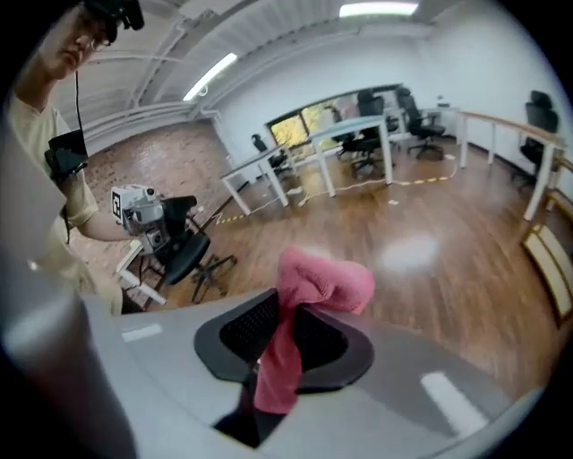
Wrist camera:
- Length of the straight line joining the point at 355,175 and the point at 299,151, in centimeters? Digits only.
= 224.2
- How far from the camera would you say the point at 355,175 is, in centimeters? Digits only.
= 176.4
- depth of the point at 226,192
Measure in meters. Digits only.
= 3.286
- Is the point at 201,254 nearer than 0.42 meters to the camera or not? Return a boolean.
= False
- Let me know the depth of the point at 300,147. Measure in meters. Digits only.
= 3.378
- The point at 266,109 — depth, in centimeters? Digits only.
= 269.6
